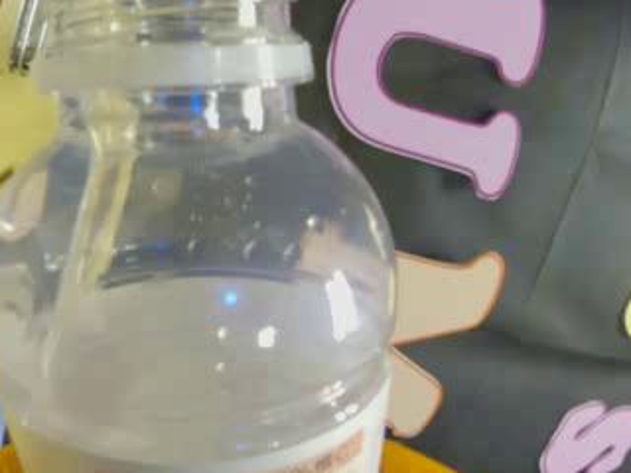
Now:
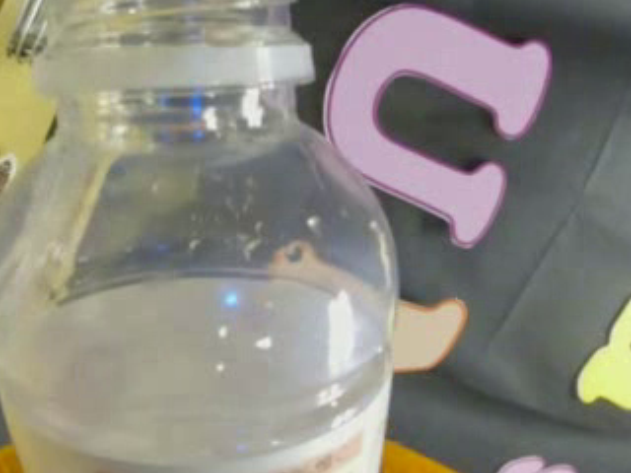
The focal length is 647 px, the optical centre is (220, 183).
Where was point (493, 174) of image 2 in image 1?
[506, 123]
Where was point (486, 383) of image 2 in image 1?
[534, 332]
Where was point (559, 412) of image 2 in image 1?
[611, 353]
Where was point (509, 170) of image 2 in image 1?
[521, 117]
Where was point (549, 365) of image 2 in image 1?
[594, 306]
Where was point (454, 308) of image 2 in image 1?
[489, 262]
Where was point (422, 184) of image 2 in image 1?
[437, 142]
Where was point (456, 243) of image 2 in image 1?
[481, 196]
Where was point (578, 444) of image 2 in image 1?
out of view
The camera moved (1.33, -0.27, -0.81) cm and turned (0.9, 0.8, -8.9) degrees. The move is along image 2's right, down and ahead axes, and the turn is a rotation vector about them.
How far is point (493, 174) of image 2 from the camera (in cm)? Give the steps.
Same point in image 1: (506, 123)
Lens distortion: too large to triangulate
Depth ≈ 86.8 cm
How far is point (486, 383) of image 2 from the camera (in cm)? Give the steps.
Same point in image 1: (534, 332)
Lens distortion: too large to triangulate
Depth ≈ 92.3 cm
